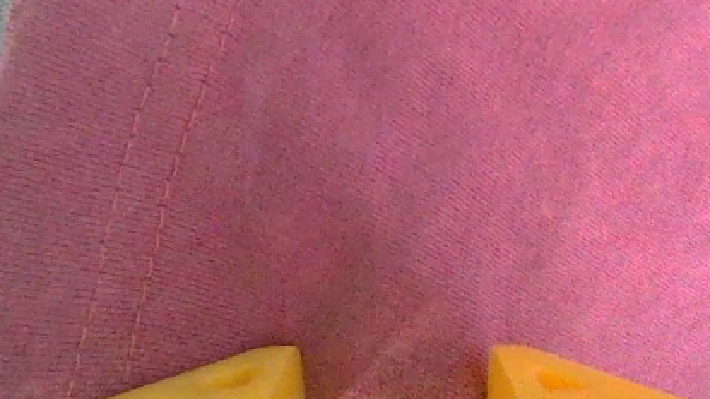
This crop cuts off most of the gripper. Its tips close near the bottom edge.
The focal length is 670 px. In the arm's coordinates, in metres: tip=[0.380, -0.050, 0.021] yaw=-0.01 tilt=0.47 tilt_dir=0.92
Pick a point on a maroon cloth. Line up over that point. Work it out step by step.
Maroon cloth: at (435, 40)
Spot straight below the gripper: (382, 366)
Error right in the picture ≈ 0.009 m
Error up in the picture ≈ 0.048 m
Picture right, in the arm's axes = (cos(yaw), sin(yaw)) = (cos(-0.01), sin(-0.01)) = (1.000, -0.010)
Picture up, in the arm's axes = (-sin(yaw), cos(yaw)) = (0.010, 1.000)
Move = error right × picture right + error up × picture up = 0.009 × (1.000, -0.010) + 0.048 × (0.010, 1.000) = (0.009, 0.048) m
Goal = tip + move = (0.380, -0.050) + (0.009, 0.048) = (0.389, -0.002) m
Length of the move = √(0.009² + 0.048²) = 0.049 m
Lined up before the move (within 0.02 m)? 0.049 ≥ 0.02, so no
